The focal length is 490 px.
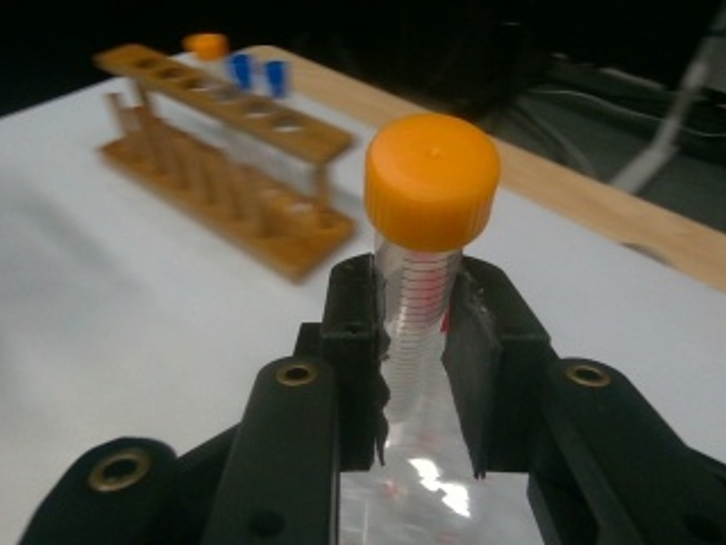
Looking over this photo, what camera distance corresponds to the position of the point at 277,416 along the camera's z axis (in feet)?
0.202

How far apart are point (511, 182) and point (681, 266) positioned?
155 mm

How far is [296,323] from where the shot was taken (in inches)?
12.39

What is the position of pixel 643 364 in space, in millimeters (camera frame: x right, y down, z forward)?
(169, 56, 296)

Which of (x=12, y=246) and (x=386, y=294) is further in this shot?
(x=12, y=246)

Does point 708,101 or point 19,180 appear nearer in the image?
point 19,180

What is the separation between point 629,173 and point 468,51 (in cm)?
60.1

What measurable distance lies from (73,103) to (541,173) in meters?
0.482

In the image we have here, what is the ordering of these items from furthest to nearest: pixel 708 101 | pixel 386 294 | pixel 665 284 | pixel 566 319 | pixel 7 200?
pixel 708 101, pixel 7 200, pixel 665 284, pixel 566 319, pixel 386 294

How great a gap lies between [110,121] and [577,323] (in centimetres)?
46.4

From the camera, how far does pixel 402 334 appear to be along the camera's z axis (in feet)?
0.309

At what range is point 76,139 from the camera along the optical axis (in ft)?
1.521

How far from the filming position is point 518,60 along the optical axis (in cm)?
148.0

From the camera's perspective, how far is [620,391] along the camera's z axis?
2.64 inches

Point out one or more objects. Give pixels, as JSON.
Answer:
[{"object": "orange-capped tube", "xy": [425, 260]}]

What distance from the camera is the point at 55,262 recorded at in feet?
1.152

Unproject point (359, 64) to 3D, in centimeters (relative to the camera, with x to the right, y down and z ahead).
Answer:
(-1.1, -68.3, 161.9)

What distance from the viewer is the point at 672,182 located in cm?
148.0
